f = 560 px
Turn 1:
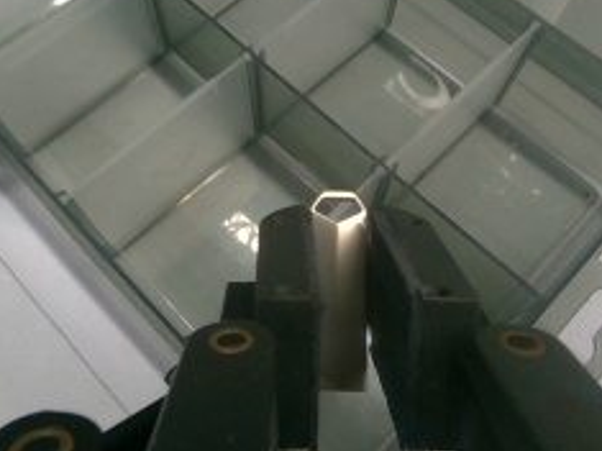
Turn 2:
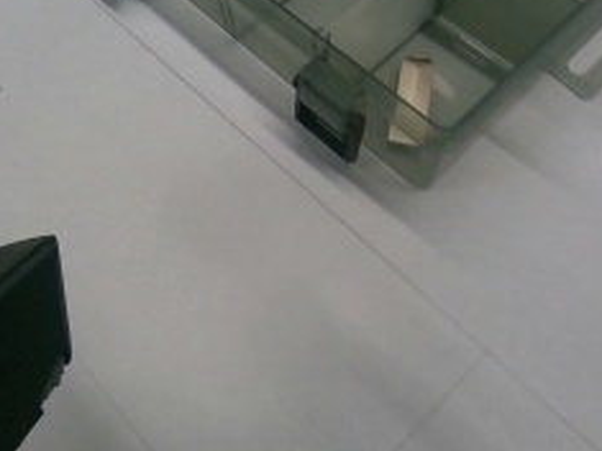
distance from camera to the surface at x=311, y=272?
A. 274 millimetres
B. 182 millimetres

B

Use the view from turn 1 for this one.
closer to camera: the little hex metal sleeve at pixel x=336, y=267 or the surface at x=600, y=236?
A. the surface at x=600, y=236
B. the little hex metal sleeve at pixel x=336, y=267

B

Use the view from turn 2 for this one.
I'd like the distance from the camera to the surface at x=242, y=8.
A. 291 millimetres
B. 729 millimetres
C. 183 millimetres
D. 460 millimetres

C

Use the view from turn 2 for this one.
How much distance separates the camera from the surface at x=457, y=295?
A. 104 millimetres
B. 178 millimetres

B

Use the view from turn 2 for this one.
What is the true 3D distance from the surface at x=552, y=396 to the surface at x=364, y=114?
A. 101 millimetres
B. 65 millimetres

A

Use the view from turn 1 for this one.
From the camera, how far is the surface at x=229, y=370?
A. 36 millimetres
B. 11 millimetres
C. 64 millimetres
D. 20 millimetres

C

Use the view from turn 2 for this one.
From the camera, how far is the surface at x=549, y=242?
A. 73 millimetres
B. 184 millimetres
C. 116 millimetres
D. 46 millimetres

B

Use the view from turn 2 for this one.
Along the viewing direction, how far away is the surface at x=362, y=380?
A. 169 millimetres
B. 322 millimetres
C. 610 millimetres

A

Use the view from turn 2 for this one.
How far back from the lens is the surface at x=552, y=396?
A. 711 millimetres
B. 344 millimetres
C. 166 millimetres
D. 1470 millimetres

C

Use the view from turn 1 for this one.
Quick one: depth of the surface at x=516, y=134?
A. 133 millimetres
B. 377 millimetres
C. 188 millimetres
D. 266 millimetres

C

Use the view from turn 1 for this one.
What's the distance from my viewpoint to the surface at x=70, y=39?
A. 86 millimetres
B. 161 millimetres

B

